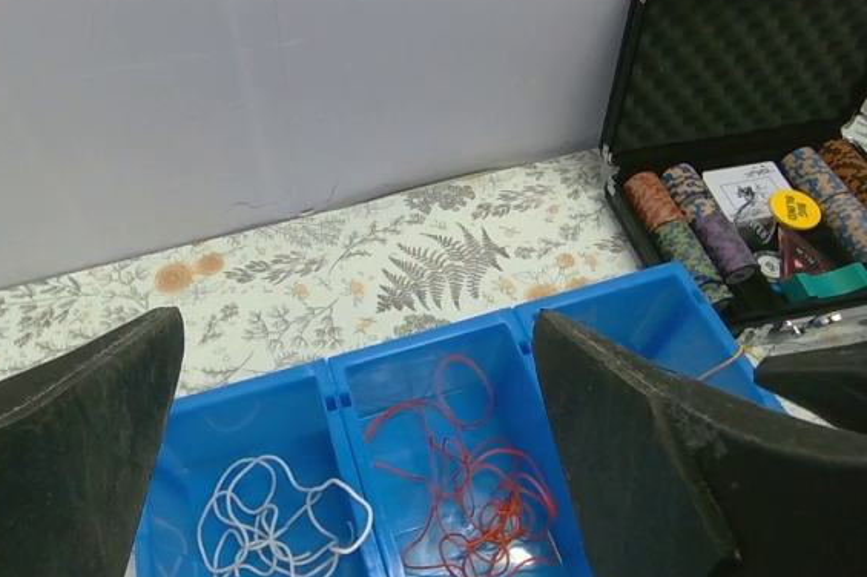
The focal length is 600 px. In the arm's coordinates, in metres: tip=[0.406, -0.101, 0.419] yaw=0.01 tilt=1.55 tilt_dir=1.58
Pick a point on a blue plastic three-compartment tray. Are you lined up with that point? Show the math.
Blue plastic three-compartment tray: at (306, 415)
Going straight down, the gripper lands at: (368, 565)
Gap right in the picture ≈ -0.051 m
Gap up in the picture ≈ 0.121 m
Picture right, in the arm's axes = (cos(yaw), sin(yaw)) = (cos(0.01), sin(0.01)) = (1.000, 0.010)
Picture up, in the arm's axes = (-sin(yaw), cos(yaw)) = (-0.010, 1.000)
Move = gap right × picture right + gap up × picture up = -0.051 × (1.000, 0.010) + 0.121 × (-0.010, 1.000) = (-0.052, 0.120) m
Goal = tip + move = (0.406, -0.101) + (-0.052, 0.120) = (0.354, 0.019) m
Distance to move = √((-0.052)² + 0.120²) = 0.131 m
Lined up (within 0.02 m)? 0.131 ≥ 0.02, so no
